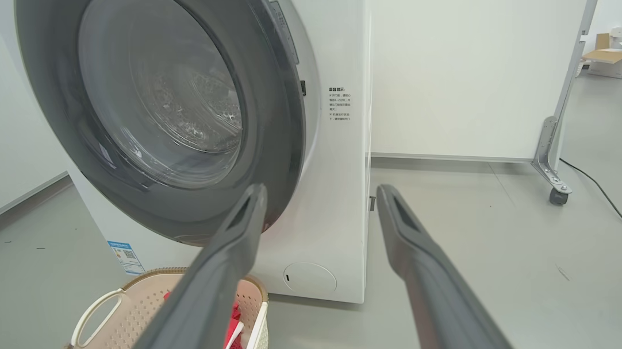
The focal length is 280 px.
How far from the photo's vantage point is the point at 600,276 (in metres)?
0.603

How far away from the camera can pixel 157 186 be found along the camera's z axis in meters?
0.465

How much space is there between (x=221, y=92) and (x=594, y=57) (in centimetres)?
291.9

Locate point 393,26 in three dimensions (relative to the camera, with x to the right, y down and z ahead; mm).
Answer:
(239, -429, 804)

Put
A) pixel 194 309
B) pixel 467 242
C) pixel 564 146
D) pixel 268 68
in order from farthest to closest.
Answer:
1. pixel 564 146
2. pixel 467 242
3. pixel 268 68
4. pixel 194 309

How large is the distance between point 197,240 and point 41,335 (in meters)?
0.460

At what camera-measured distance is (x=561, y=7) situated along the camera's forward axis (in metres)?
0.693

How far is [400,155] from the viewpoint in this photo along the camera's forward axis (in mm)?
1024

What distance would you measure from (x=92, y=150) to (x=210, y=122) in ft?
0.673

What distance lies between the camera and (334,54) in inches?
13.04

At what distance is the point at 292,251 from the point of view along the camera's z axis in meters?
0.515

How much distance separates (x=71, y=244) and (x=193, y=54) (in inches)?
30.49

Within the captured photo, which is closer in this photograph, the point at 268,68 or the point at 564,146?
the point at 268,68

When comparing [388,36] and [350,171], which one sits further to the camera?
[388,36]

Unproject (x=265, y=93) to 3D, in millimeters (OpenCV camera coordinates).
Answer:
(-50, -89, 309)

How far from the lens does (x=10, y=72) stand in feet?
2.773

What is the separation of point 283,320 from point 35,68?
59.4 centimetres

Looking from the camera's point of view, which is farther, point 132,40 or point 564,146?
point 564,146

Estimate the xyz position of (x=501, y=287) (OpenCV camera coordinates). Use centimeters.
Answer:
(41.0, 24.3, 60.6)

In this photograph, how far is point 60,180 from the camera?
1096mm

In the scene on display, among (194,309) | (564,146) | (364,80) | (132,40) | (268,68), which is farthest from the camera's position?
(564,146)

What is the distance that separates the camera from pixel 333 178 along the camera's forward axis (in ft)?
1.379

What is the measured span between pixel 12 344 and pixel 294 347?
58.7 centimetres
